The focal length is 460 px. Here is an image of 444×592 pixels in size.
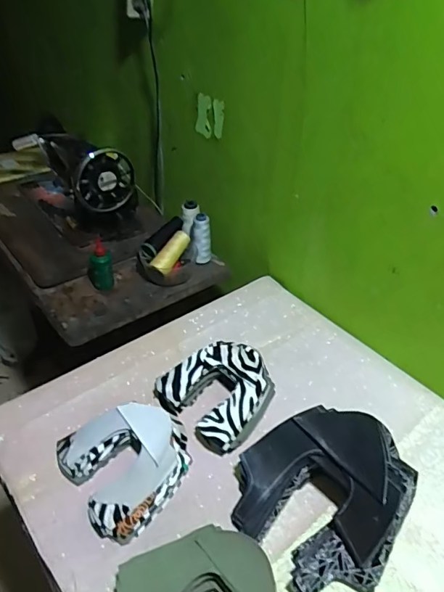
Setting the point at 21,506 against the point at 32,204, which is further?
the point at 32,204

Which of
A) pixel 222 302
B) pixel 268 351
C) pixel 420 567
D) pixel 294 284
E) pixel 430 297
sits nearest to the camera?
pixel 420 567

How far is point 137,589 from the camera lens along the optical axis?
1.657 feet

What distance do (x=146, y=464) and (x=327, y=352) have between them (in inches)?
14.93

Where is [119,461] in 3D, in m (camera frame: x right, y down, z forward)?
(-0.146, 0.234, 0.650)

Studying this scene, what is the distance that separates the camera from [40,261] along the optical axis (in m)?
0.98

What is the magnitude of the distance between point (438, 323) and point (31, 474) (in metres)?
0.65

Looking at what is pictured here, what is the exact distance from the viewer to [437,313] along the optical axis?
716mm

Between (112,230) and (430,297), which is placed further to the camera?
(112,230)

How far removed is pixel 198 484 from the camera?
633mm

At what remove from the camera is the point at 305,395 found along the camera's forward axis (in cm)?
75.7

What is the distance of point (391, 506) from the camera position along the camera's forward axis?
52.4 cm

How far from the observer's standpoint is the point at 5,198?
3.677 ft

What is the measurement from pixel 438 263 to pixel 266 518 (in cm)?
42.8

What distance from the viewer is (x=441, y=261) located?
2.181ft

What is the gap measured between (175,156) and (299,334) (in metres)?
0.58

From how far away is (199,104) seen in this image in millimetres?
913

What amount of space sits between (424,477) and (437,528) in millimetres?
67

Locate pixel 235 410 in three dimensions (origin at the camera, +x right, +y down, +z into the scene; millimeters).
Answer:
(20, 166, 666)

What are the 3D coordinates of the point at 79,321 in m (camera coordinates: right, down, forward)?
(-0.271, 0.049, 0.871)

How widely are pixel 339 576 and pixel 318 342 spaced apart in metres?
0.40

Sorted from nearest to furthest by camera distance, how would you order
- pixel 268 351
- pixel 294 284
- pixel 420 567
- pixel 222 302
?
pixel 420 567 < pixel 268 351 < pixel 222 302 < pixel 294 284

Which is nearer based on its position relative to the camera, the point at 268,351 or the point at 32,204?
the point at 268,351
